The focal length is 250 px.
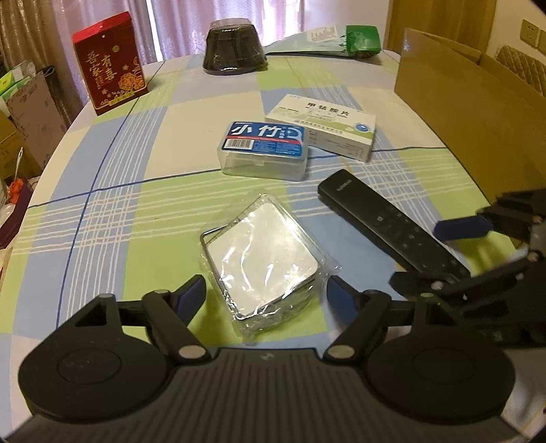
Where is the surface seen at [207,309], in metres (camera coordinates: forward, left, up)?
(0.163, 0.041, -0.063)

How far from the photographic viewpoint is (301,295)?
140 mm

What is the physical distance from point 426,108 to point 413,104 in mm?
33

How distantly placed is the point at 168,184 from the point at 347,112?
21.7cm

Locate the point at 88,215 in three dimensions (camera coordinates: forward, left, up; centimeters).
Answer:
(21.9, 18.7, 0.2)

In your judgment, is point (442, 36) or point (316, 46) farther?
point (442, 36)

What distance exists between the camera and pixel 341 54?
0.464 meters

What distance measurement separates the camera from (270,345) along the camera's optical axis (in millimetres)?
148

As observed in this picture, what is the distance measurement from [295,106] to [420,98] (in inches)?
8.22

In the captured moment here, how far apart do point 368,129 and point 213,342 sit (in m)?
0.253

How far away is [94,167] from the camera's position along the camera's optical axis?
26.6cm

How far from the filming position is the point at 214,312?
162 millimetres

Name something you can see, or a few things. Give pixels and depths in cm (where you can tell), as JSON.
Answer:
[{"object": "blue-label clear case", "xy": [264, 150]}, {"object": "checked tablecloth", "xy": [137, 164], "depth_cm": 26.4}, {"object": "white medicine box", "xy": [325, 126], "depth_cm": 25.3}]

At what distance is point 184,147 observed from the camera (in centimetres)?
27.8

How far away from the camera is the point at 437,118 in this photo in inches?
11.05

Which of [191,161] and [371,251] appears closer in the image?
[371,251]

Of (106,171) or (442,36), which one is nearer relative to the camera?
(106,171)

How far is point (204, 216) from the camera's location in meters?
0.215
